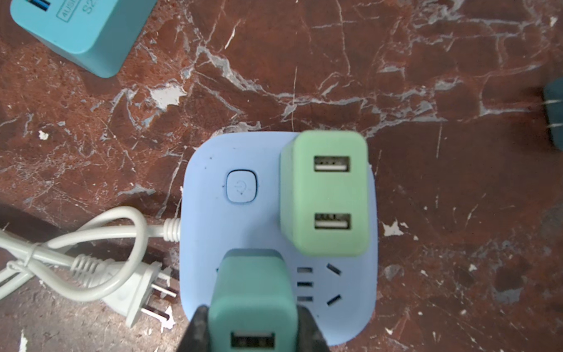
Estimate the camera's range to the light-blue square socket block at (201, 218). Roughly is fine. It's roughly 14 cm from the lens.
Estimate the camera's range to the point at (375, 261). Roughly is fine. It's roughly 15 cm from the lens.
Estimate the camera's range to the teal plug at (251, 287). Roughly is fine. It's roughly 9 cm from the lens.
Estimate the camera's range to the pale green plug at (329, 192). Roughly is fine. It's roughly 10 cm from the lens.
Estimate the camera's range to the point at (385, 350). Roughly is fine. It's roughly 18 cm from the lens.
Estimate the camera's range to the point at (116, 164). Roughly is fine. It's roughly 16 cm from the lens.
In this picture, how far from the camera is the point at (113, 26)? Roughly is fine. It's roughly 14 cm from the lens.
